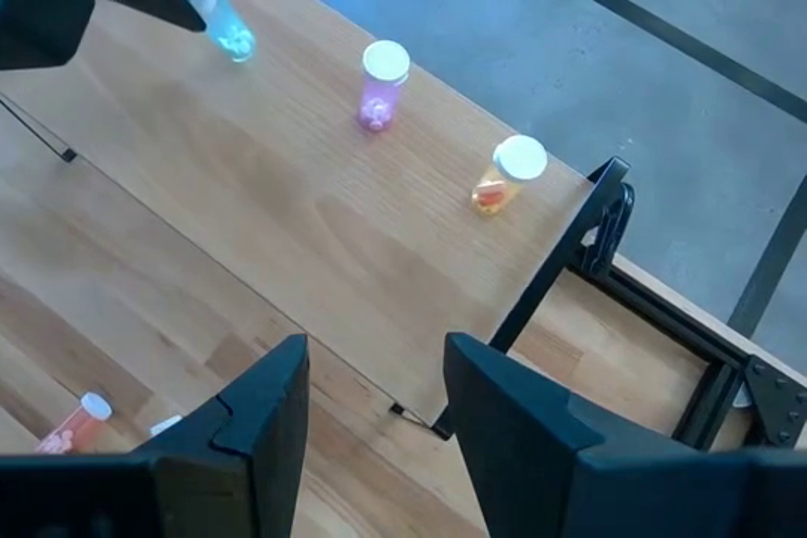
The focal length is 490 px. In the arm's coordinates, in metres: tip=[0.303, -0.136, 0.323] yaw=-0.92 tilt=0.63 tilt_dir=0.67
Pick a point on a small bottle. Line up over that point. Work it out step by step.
Small bottle: at (519, 159)
Where the gripper would land: (355, 391)
Error right in the picture ~ 0.085 m
Error up in the picture ~ 0.116 m
Picture right, in the arm's axes = (cos(yaw), sin(yaw)) = (cos(-0.92), sin(-0.92)) = (0.606, -0.796)
Picture up, in the arm's axes = (-sin(yaw), cos(yaw)) = (0.796, 0.606)
Move = error right * picture right + error up * picture up = 0.085 * (0.606, -0.796) + 0.116 * (0.796, 0.606) = (0.144, 0.003) m
Goal = tip + move = (0.303, -0.136) + (0.144, 0.003) = (0.447, -0.133) m
Length of the move = sqrt(0.144**2 + 0.003**2) = 0.144 m
Lined up before the move (within 0.02 m)? 0.144 >= 0.02, so no
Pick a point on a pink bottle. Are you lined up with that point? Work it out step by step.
Pink bottle: at (75, 434)
Where the gripper would land: (355, 391)
Error right in the picture ~ -0.240 m
Error up in the picture ~ -0.038 m
Picture right, in the arm's axes = (cos(yaw), sin(yaw)) = (cos(-0.92), sin(-0.92)) = (0.606, -0.796)
Picture up, in the arm's axes = (-sin(yaw), cos(yaw)) = (0.796, 0.606)
Move = error right * picture right + error up * picture up = -0.240 * (0.606, -0.796) + (-0.038) * (0.796, 0.606) = (-0.176, 0.168) m
Goal = tip + move = (0.303, -0.136) + (-0.176, 0.168) = (0.127, 0.032) m
Length of the move = sqrt((-0.176)**2 + 0.168**2) = 0.243 m
Lined up (within 0.02 m)? 0.243 >= 0.02, so no
